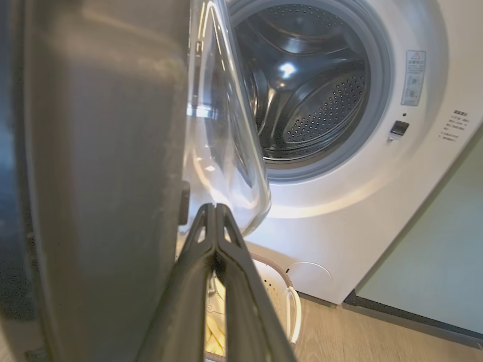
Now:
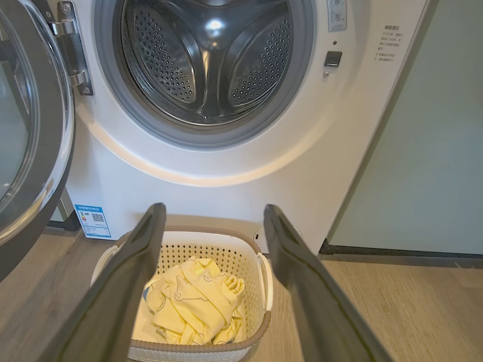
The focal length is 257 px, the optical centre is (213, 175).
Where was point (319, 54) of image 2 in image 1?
[387, 121]
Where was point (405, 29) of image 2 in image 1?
[472, 116]
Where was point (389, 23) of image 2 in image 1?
[458, 109]
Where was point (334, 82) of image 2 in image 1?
[396, 148]
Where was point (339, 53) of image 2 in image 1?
[406, 124]
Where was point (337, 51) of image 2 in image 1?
[405, 122]
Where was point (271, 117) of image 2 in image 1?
[329, 166]
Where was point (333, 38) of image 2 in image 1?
[403, 111]
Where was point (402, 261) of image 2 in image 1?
[425, 330]
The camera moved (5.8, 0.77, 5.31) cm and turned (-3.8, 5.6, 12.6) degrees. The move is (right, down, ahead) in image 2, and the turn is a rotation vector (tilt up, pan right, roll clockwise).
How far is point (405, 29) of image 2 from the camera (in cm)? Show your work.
In image 1: (472, 116)
Lens distortion: too large to triangulate
Depth by eye: about 32.8 cm
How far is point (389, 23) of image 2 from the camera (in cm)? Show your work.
In image 1: (458, 109)
Lens distortion: too large to triangulate
Depth by eye: about 32.6 cm
